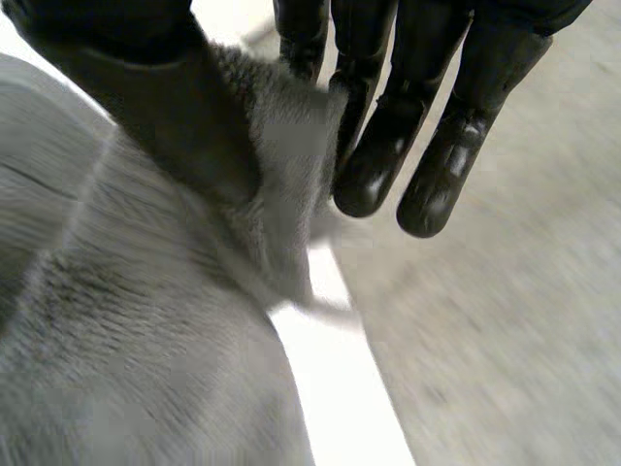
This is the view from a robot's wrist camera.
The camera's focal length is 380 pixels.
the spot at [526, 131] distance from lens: 57 cm
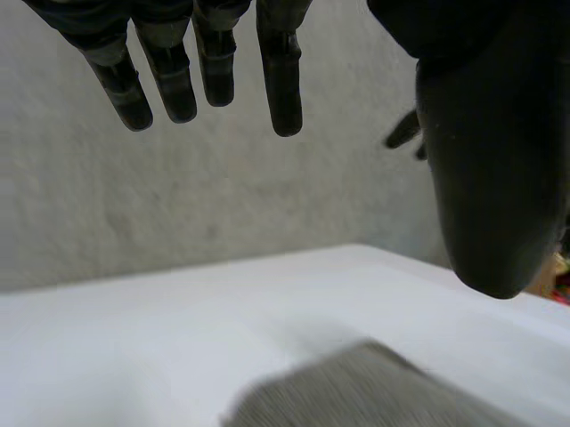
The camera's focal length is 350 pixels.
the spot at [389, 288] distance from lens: 62 cm
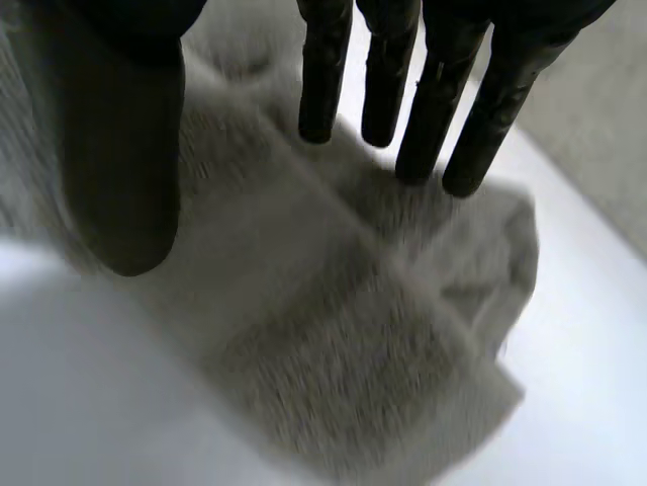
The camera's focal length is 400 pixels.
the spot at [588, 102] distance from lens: 48 cm
